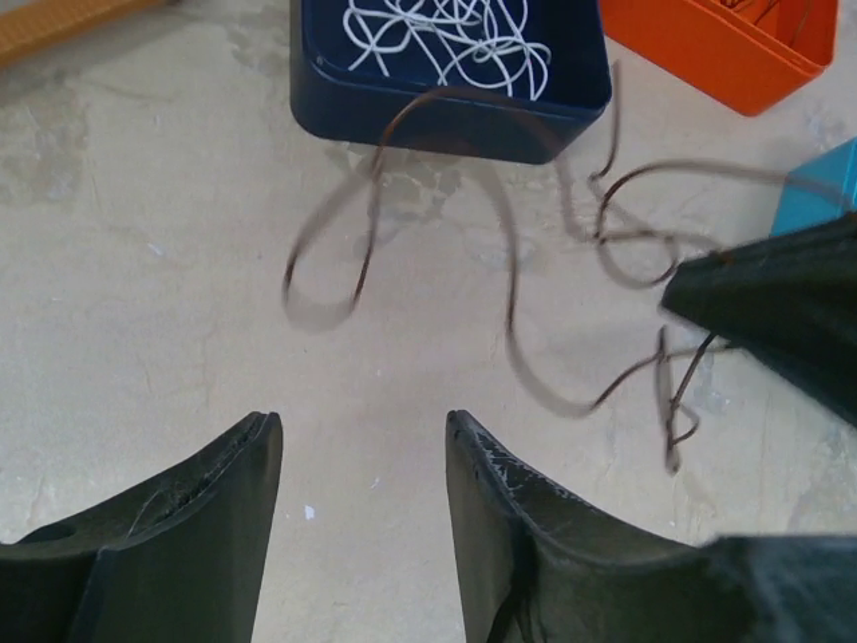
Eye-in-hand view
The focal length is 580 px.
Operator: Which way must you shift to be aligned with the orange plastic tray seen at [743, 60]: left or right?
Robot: right
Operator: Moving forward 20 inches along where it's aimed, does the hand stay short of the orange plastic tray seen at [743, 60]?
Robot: No
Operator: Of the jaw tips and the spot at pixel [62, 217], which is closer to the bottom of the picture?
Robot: The jaw tips
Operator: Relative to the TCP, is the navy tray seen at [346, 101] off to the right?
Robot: No
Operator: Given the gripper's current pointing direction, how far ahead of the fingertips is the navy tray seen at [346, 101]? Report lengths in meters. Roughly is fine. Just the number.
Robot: 0.22
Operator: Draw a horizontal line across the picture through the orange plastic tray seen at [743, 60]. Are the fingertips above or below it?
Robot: Below
